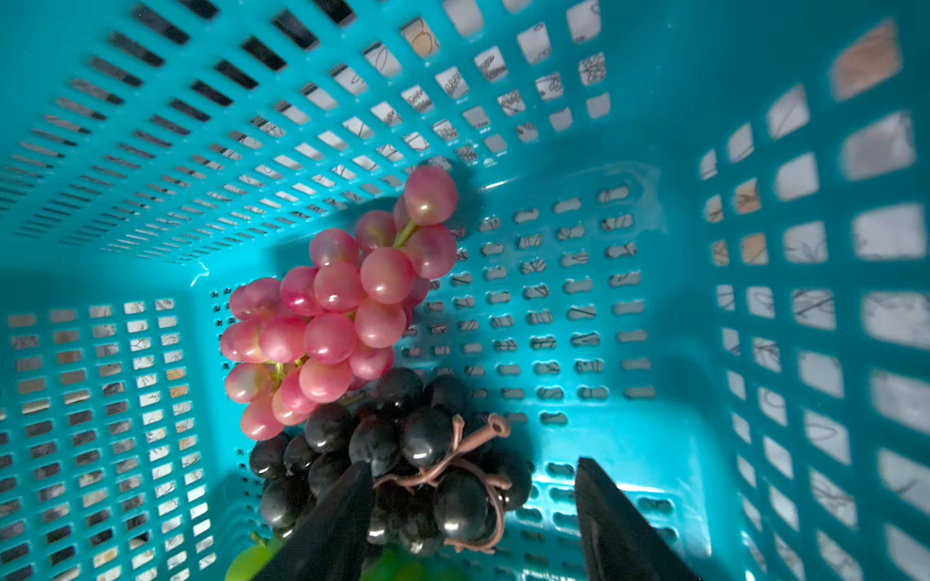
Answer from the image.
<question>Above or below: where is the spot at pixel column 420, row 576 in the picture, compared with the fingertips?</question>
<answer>below</answer>
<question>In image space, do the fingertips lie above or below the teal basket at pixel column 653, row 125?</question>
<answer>below</answer>
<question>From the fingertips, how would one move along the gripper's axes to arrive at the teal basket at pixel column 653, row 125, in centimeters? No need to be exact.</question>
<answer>6 cm right, then 9 cm up, then 5 cm forward</answer>
